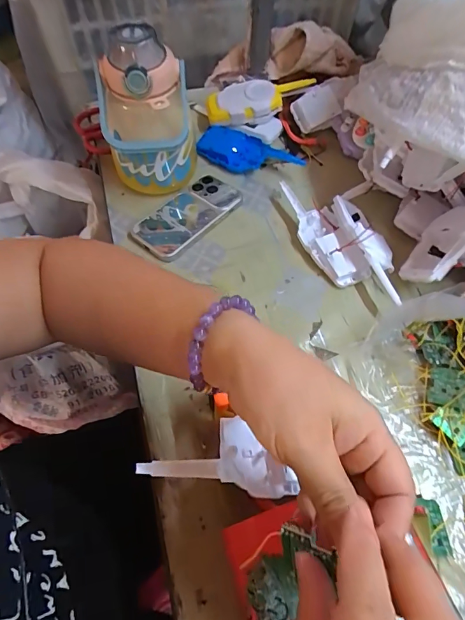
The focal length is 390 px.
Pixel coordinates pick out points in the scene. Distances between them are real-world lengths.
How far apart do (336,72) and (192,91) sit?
233mm

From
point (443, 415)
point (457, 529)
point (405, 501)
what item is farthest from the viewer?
point (443, 415)

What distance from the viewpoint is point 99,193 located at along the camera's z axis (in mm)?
590

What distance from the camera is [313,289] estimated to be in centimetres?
46.5

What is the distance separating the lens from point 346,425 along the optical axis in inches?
7.60

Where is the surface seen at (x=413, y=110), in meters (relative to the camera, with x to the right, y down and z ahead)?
(0.182, -0.201, 0.396)

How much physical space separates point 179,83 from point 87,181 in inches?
9.39

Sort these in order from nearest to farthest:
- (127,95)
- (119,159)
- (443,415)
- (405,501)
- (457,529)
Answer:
(405,501) → (457,529) → (443,415) → (127,95) → (119,159)

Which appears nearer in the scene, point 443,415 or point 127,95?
point 443,415

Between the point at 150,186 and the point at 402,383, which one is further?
the point at 150,186

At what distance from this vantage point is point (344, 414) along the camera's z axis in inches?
7.60

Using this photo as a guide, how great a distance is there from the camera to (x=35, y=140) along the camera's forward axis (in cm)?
84.5

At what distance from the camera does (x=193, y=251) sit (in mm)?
500

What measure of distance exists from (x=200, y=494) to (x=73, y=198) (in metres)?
0.471

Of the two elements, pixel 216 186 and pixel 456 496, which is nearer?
pixel 456 496

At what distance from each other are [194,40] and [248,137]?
37.1 centimetres

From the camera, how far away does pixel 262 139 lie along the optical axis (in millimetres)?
607

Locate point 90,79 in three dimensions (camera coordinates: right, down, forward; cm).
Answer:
(-27.6, -44.6, 76.4)

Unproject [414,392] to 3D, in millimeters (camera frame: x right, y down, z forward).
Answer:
(183, 82, 394)

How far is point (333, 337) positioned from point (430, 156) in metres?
0.233

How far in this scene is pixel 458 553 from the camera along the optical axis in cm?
32.1

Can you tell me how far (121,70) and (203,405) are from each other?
1.191 ft

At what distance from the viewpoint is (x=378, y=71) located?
0.446 meters
